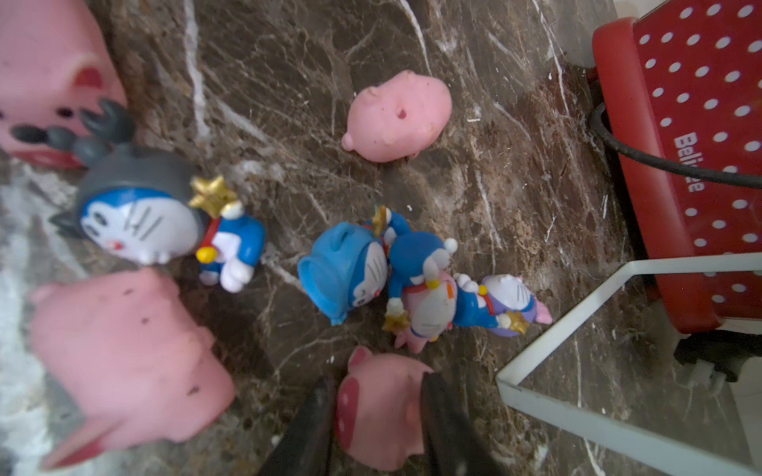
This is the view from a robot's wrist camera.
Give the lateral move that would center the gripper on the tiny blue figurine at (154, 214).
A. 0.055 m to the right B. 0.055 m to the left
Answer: B.
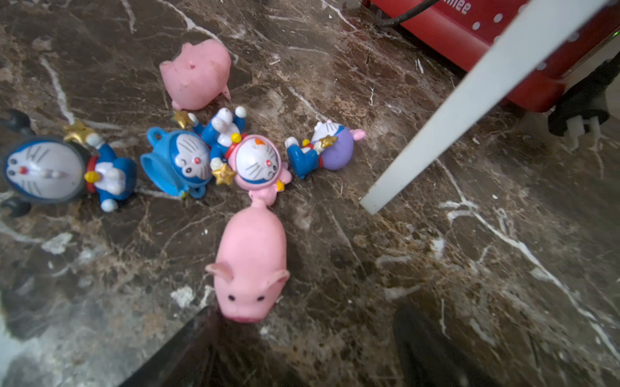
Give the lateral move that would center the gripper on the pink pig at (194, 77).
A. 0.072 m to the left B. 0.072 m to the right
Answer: A.
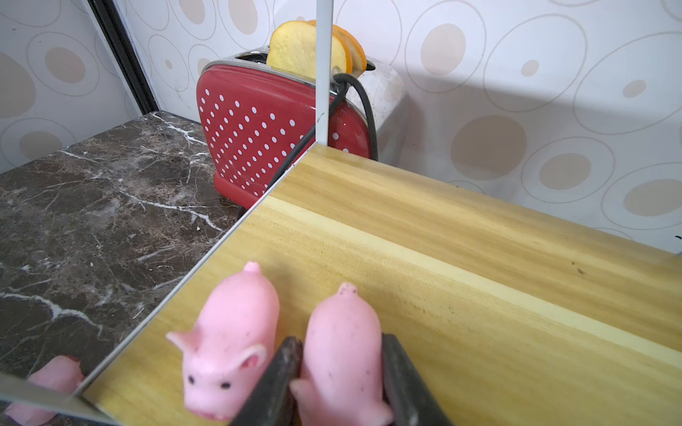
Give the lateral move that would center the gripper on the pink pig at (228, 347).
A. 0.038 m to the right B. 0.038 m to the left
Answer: B.
